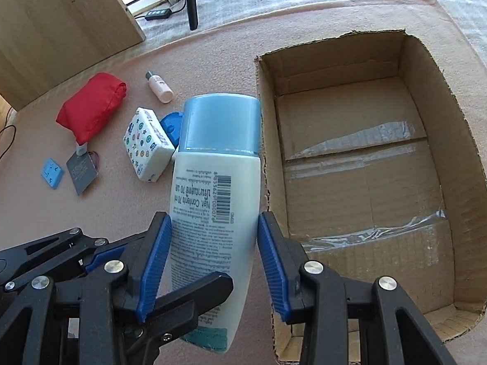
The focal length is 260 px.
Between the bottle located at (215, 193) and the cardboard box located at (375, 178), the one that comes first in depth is the bottle.
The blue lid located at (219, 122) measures 4 cm across.
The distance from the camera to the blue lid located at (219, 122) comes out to 12 cm.
